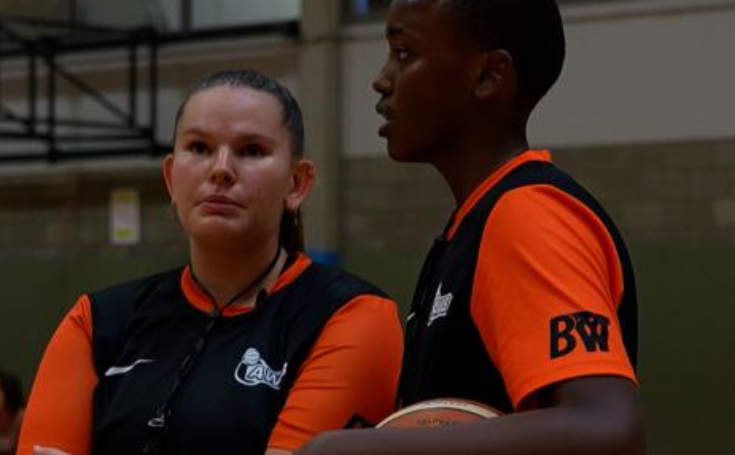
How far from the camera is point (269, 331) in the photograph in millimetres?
2883

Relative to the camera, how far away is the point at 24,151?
17603 millimetres

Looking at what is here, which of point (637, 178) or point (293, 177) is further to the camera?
point (637, 178)

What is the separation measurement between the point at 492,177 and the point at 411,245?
13067mm

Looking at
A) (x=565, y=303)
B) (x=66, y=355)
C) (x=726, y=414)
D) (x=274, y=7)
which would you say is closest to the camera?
(x=565, y=303)

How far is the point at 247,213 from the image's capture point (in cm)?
287

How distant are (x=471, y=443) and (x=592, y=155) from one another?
12575 mm

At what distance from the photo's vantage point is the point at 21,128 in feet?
57.6

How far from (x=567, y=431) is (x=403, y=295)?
1349 cm

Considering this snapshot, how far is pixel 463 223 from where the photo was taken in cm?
222

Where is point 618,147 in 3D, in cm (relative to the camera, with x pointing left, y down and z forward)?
(-205, -66, 1423)

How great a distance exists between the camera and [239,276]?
2.96 metres

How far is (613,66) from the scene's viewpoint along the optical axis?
1421cm

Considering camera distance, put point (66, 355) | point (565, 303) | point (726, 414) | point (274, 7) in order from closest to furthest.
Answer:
point (565, 303)
point (66, 355)
point (726, 414)
point (274, 7)

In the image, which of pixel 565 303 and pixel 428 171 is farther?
pixel 428 171

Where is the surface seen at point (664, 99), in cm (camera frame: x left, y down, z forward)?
(-239, -103, 1401)

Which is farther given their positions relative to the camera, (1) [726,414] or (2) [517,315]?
(1) [726,414]

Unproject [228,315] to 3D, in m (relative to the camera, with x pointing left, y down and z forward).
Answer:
(0.24, 0.15, 2.93)

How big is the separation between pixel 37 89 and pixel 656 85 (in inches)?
262

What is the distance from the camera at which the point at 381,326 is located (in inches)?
113

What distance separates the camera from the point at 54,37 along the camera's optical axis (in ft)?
55.9

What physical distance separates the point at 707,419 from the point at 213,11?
248 inches

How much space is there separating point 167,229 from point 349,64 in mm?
2509
